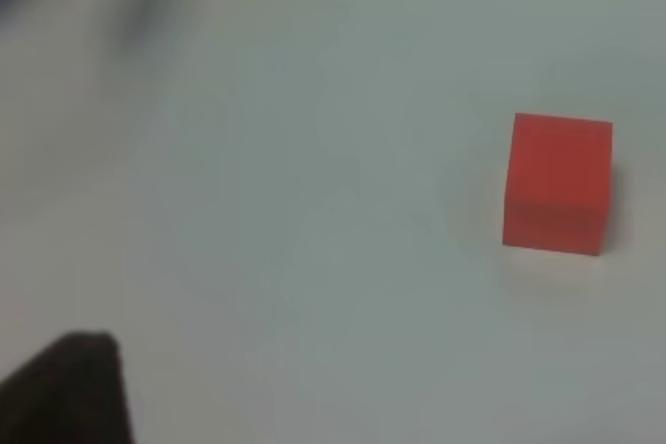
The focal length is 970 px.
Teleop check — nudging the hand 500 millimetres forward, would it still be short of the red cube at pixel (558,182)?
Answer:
no
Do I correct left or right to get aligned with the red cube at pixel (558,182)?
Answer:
right
